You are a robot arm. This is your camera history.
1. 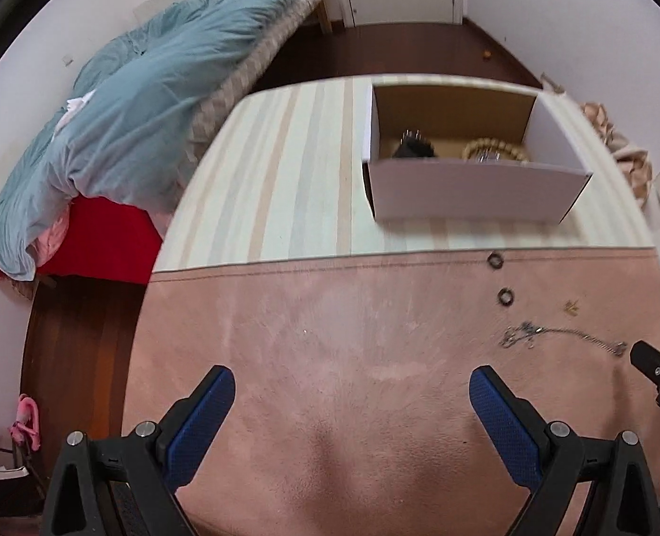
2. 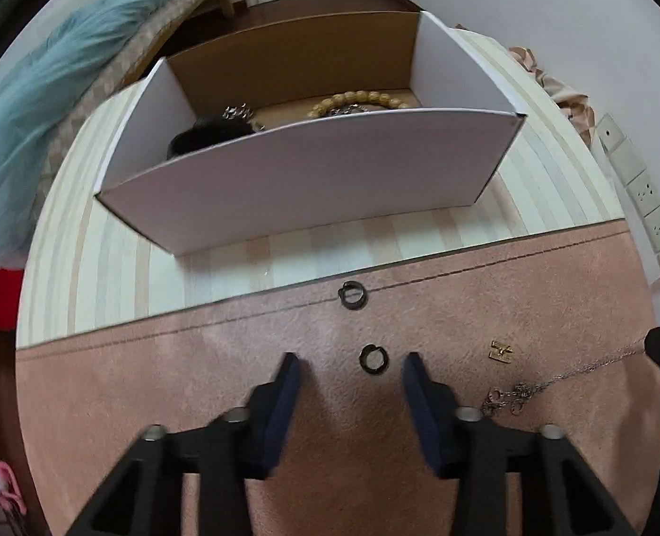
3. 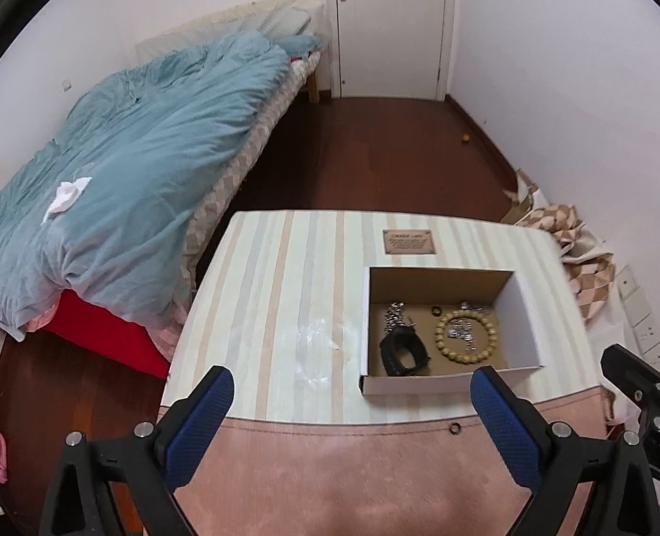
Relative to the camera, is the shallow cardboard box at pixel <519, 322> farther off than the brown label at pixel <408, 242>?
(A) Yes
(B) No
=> (B) No
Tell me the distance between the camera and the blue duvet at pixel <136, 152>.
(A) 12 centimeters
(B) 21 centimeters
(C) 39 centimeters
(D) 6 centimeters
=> (C) 39 centimeters
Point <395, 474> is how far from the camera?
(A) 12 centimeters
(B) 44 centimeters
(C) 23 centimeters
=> (C) 23 centimeters
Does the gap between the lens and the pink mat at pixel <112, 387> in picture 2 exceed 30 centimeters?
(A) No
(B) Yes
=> (A) No
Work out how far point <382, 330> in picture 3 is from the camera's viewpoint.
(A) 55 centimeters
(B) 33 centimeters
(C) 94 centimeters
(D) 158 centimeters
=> (B) 33 centimeters
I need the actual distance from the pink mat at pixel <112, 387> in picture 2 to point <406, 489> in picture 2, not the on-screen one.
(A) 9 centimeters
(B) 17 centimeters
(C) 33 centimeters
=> (B) 17 centimeters
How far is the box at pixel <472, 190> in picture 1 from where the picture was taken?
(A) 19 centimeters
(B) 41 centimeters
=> (A) 19 centimeters
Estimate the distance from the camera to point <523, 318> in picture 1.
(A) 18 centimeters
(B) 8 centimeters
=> (A) 18 centimeters
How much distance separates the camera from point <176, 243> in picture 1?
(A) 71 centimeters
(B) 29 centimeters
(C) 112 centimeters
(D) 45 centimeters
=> (B) 29 centimeters
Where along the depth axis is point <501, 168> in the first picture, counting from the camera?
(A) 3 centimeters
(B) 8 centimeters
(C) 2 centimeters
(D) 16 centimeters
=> (D) 16 centimeters
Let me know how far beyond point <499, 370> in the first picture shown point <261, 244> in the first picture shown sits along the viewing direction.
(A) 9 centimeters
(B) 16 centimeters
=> (A) 9 centimeters
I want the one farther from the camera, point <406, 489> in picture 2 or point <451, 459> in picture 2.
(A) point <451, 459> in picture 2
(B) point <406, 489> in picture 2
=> (B) point <406, 489> in picture 2
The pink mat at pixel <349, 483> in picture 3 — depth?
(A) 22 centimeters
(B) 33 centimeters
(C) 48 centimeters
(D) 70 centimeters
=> (A) 22 centimeters
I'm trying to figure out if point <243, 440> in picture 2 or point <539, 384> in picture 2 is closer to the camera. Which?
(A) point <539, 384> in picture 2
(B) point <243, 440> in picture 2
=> (B) point <243, 440> in picture 2
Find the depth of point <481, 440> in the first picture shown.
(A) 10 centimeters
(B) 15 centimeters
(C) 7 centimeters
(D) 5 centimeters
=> (B) 15 centimeters
